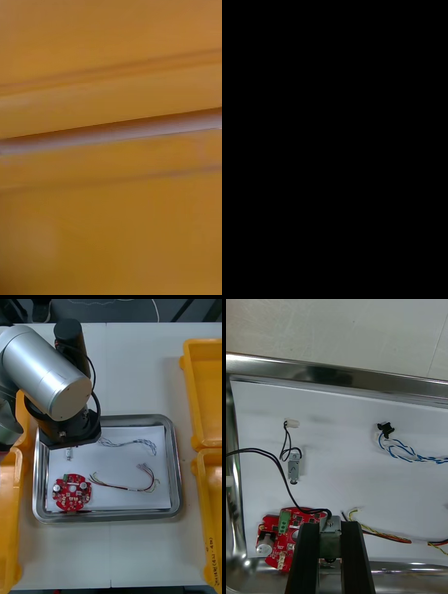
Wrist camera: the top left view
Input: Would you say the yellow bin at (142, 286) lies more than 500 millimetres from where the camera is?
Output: no
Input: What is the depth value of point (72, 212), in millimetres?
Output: 218 millimetres
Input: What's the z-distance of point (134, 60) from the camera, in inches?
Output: 7.8 inches
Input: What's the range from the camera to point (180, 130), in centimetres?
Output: 14.2 centimetres
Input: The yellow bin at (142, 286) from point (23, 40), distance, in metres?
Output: 0.151 metres
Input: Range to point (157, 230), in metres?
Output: 0.216 metres
